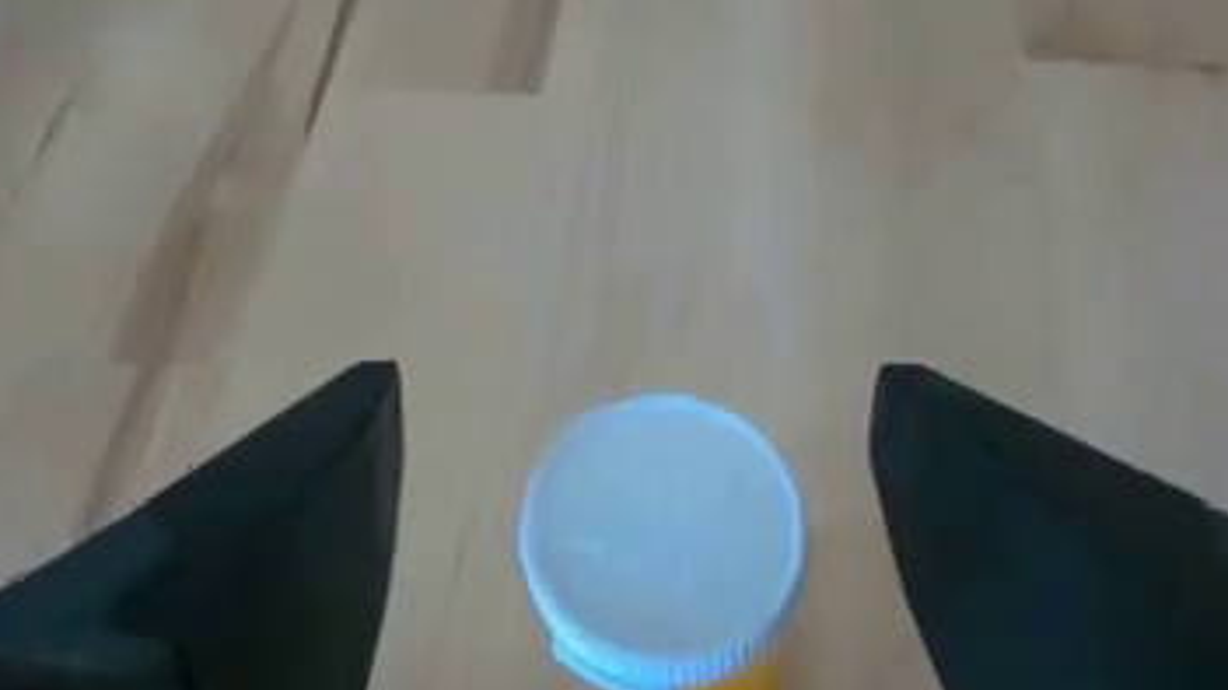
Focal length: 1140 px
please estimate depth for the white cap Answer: 0.103 m
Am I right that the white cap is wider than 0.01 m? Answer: yes
